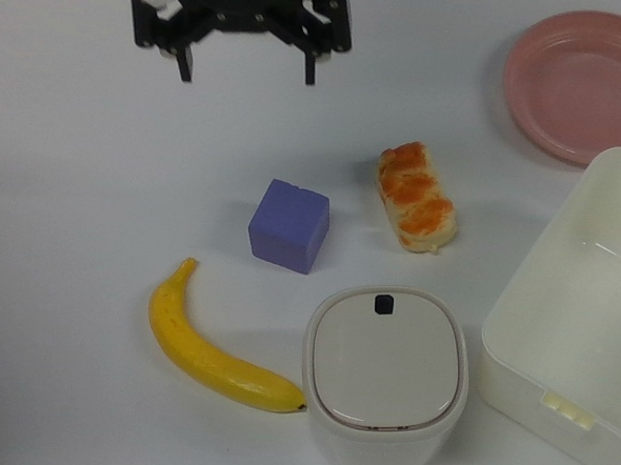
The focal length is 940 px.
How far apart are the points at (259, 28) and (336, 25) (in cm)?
5.4
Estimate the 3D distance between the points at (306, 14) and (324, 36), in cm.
2.0
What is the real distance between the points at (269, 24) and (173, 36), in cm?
7.5
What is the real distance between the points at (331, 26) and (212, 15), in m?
0.081
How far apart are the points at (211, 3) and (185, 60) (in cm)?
10.4
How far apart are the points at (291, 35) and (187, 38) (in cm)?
7.2
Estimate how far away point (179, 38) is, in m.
0.658
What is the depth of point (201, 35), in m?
0.647
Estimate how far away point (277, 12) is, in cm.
63.2
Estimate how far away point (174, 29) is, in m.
0.667
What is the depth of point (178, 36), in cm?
65.5
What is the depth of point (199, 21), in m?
0.634
